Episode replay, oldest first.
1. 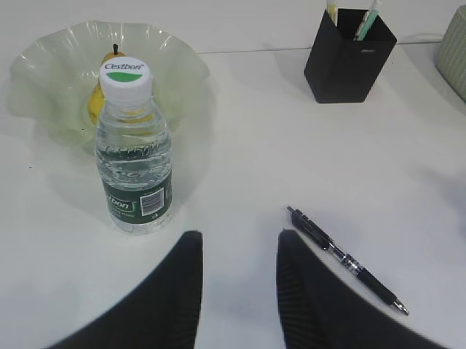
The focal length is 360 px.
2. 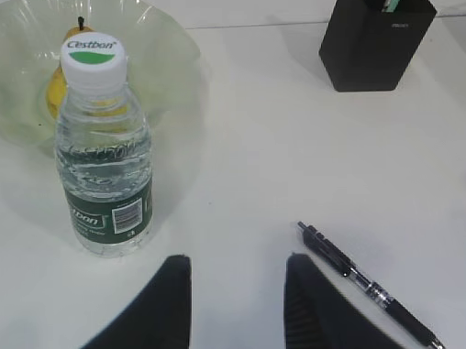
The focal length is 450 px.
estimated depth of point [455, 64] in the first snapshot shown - 556 mm
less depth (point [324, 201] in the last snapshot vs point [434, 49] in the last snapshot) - point [324, 201] in the last snapshot
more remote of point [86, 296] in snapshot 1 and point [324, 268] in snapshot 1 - point [86, 296] in snapshot 1
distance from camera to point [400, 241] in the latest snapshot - 395 mm
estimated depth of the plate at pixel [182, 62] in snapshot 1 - 460 mm
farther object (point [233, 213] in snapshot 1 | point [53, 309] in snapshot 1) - point [233, 213] in snapshot 1
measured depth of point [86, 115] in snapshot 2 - 243 mm
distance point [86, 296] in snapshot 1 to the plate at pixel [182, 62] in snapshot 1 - 293 mm
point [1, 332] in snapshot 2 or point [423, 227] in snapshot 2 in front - point [1, 332] in snapshot 2
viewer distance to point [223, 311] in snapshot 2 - 335 mm
